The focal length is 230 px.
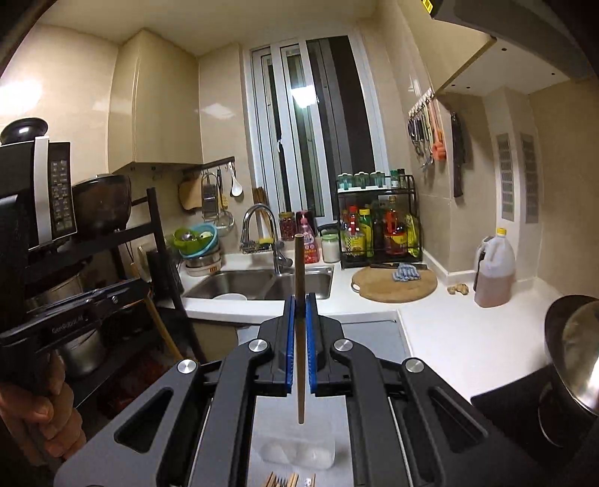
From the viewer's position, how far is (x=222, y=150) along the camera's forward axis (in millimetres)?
1238

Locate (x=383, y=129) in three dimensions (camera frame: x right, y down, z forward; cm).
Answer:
(45.5, -62.0, 106.3)

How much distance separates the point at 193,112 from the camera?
44.66 inches

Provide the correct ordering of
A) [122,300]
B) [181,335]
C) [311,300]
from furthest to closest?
[181,335] > [122,300] > [311,300]

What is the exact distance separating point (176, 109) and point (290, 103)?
0.674 metres

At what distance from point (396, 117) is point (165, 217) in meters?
1.440

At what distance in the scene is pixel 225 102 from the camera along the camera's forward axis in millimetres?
1160

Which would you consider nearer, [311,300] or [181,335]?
[311,300]

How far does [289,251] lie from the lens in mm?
1259

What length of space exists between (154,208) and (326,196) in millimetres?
907

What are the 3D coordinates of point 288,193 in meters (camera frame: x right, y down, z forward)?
(-0.062, -0.310, 1.348)

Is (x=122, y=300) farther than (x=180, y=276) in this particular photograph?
No

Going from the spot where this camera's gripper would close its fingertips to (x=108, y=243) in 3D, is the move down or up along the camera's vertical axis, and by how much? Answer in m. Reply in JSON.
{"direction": "up", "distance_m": 0.042}

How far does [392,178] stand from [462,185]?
42.8 centimetres

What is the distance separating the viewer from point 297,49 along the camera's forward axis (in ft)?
3.527

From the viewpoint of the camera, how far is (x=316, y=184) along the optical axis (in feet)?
4.258

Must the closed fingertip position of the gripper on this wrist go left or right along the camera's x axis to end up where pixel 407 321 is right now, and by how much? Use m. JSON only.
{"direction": "right", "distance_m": 0.314}

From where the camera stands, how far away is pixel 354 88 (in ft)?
3.540

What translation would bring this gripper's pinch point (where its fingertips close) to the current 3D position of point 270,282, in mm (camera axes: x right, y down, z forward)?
(-139, 147, 979)

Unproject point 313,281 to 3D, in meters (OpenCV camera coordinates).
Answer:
(0.068, 0.173, 1.085)

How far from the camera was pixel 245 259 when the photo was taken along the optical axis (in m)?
1.368

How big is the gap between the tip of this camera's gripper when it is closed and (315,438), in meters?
0.403

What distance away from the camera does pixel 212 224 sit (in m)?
1.314

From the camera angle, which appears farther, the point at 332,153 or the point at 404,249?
the point at 332,153

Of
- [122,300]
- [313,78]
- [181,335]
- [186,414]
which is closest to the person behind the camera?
[186,414]

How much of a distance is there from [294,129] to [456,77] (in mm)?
987

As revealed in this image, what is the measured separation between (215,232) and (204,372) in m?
1.257
